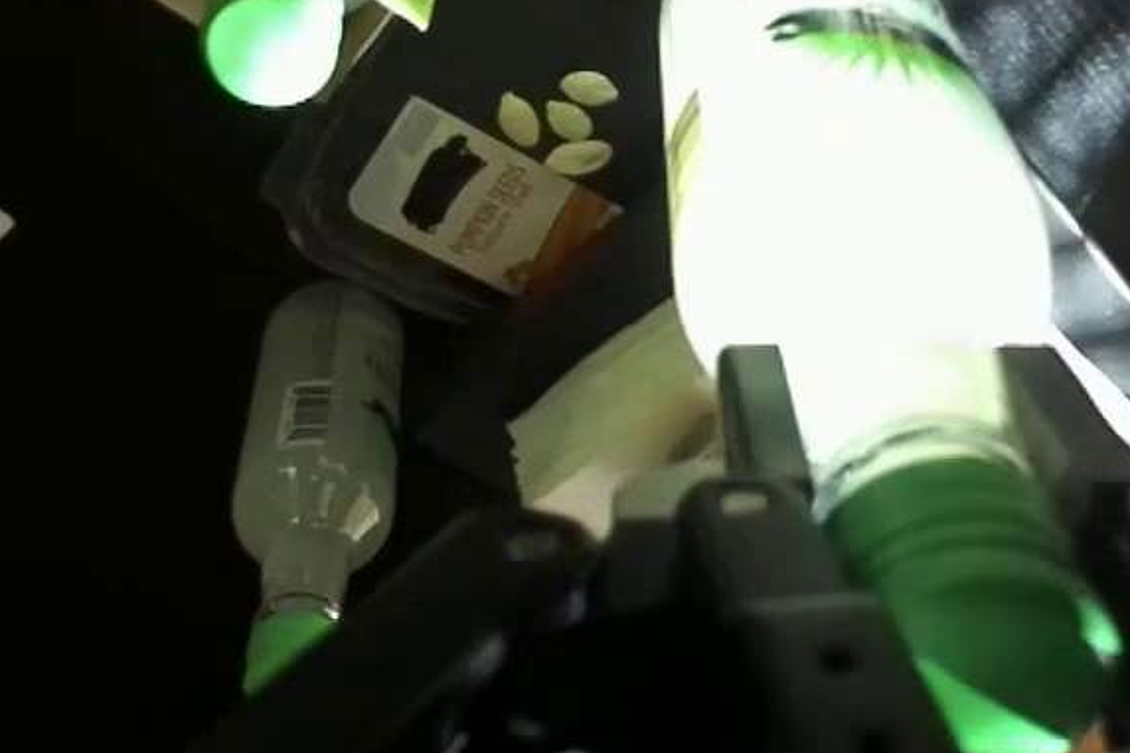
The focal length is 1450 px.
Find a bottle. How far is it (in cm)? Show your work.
Pixel: (317, 471)
Opposite edges: (236, 483), (394, 491)
Span in the image = √((394 − 236)² + (491 − 483)²) = 158 px
Actual span ≈ 4.8 cm
Distance = focal length × actual span / span in the image = 1450 × 4.8 / 158 = 44.1 cm
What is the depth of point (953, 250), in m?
0.165
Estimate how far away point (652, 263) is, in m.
0.499
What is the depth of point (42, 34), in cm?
46.1
